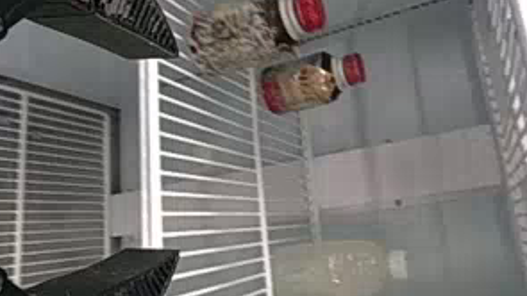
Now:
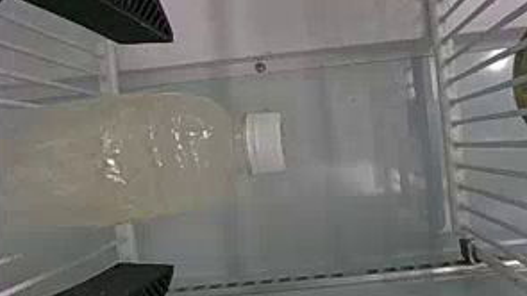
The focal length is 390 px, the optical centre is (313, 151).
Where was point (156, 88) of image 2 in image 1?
[338, 217]
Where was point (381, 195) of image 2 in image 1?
[484, 287]
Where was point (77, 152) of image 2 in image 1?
[319, 268]
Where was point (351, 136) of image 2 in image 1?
[459, 246]
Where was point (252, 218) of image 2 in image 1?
out of view
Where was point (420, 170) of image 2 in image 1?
[511, 270]
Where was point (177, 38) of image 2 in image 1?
[350, 190]
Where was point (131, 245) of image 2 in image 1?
out of view
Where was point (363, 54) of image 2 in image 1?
[463, 193]
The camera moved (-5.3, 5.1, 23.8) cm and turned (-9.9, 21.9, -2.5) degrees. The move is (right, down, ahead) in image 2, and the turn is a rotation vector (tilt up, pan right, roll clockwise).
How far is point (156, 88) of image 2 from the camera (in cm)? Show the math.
In image 1: (338, 217)
Lens distortion: small
Without the rotation = (338, 217) rotated by (9.9, -21.9, 2.5) degrees = (183, 147)
Shift in y = 147 − 88 = 59 px
Pixels from centre = 147 − 151 = -4 px
Depth = (focal length × move down − pixels from centre × move ahead) ÷ shift = (390 × 5.1 − (-4) × 23.8) ÷ 59 = (1989 − (-95.2)) ÷ 59 = 2084.2 ÷ 59 = 35.3 cm
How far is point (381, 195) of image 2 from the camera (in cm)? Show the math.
In image 1: (484, 287)
Lens distortion: small
Without the rotation = (484, 287) rotated by (9.9, -21.9, 2.5) degrees = (318, 210)
Shift in x = 318 − 381 = -63 px
Pixels from centre = 318 − 313 = 5 px
Depth = (focal length × move right − pixels from centre × move ahead) ÷ shift = (390 × (-5.3) − 5 × 23.8) ÷ (-63) = (-2067 − 119) ÷ (-63) = -2186 ÷ (-63) = 34.7 cm
